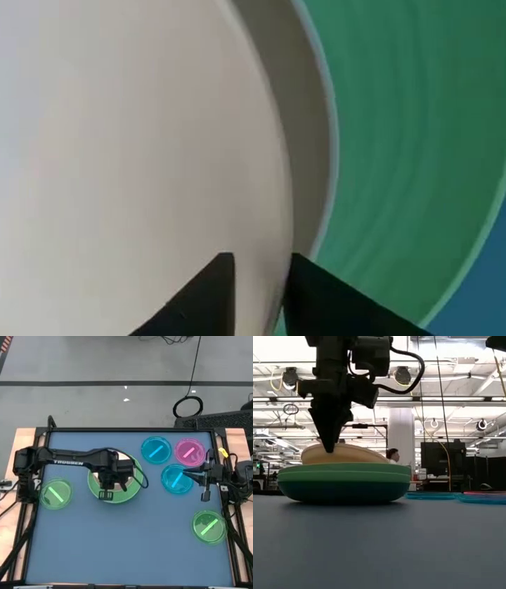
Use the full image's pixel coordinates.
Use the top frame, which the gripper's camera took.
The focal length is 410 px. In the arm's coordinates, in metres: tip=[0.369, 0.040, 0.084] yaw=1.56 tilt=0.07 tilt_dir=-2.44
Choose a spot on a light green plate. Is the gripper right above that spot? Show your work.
Light green plate: pixel (421, 141)
Going straight down, the gripper lands at: (261, 277)
Error right in the picture ≈ 0.057 m
Error up in the picture ≈ 0.032 m
Picture right, in the arm's axes = (cos(yaw), sin(yaw)) = (cos(1.56), sin(1.56)) = (0.011, 1.000)
Picture up, in the arm's axes = (-sin(yaw), cos(yaw)) = (-1.000, 0.011)
Move = error right * picture right + error up * picture up = 0.057 * (0.011, 1.000) + 0.032 * (-1.000, 0.011) = (-0.031, 0.057) m
Target = tip + move = (0.369, 0.040) + (-0.031, 0.057) = (0.338, 0.097) m
Length of the move = sqrt((-0.031)^2 + 0.057^2) = 0.065 m
Lined up (within 0.02 m)? 0.065 >= 0.02, so no
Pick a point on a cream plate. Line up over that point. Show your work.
Cream plate: pixel (44, 141)
Going straight down, the gripper lands at: (261, 277)
Error right in the picture ≈ -0.072 m
Error up in the picture ≈ 0.032 m
Picture right, in the arm's axes = (cos(yaw), sin(yaw)) = (cos(1.56), sin(1.56)) = (0.011, 1.000)
Picture up, in the arm's axes = (-sin(yaw), cos(yaw)) = (-1.000, 0.011)
Move = error right * picture right + error up * picture up = -0.072 * (0.011, 1.000) + 0.032 * (-1.000, 0.011) = (-0.033, -0.072) m
Target = tip + move = (0.369, 0.040) + (-0.033, -0.072) = (0.336, -0.032) m
Length of the move = sqrt((-0.033)^2 + (-0.072)^2) = 0.079 m
Lined up already (within 0.02 m)? 0.079 >= 0.02, so no
